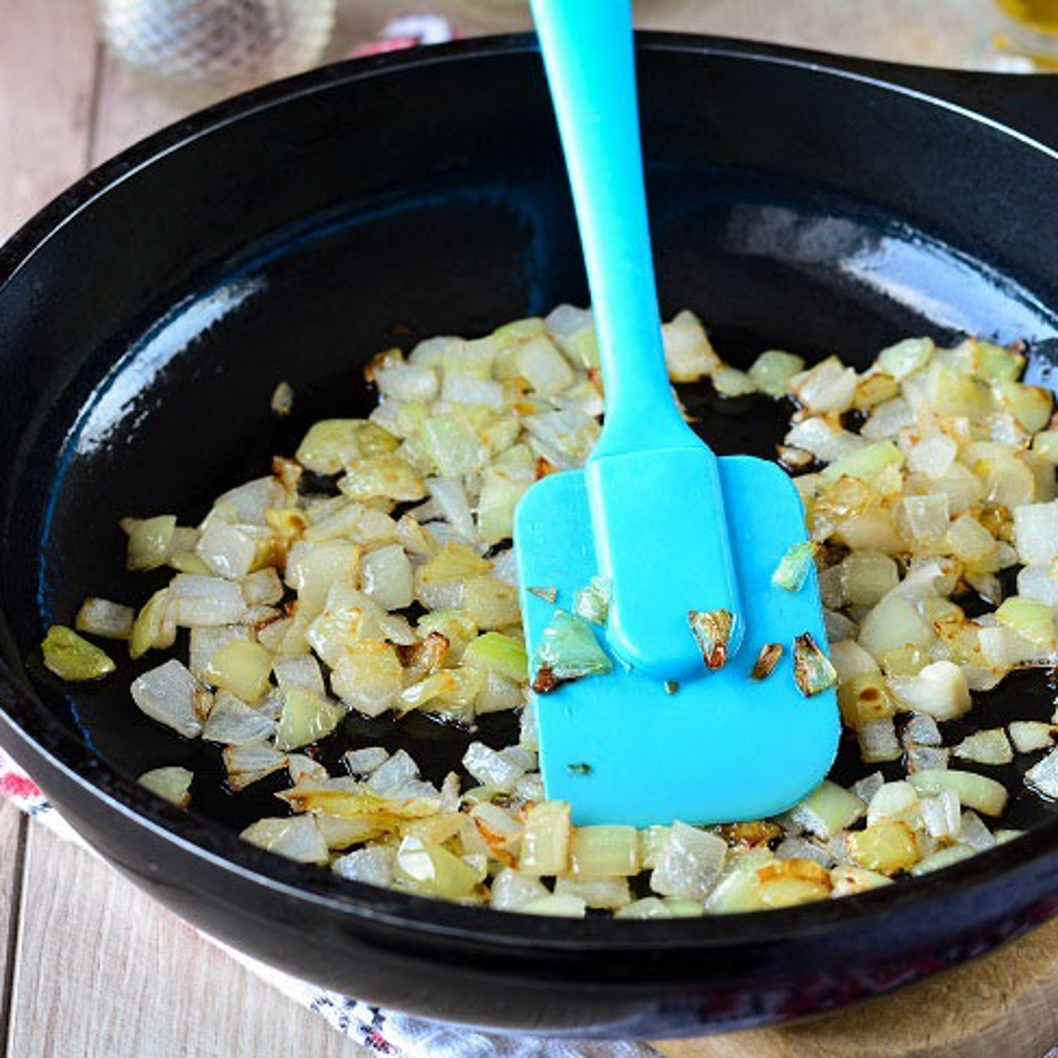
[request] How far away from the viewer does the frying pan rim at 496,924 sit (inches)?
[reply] Around 17.6 inches
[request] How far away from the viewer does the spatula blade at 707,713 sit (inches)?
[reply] Around 20.7 inches
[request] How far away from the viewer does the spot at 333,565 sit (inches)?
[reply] Around 22.3 inches
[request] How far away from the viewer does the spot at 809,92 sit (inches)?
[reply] Around 24.5 inches
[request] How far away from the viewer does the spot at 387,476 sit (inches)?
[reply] Around 23.2 inches
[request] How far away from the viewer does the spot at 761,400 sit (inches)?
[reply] Around 24.2 inches
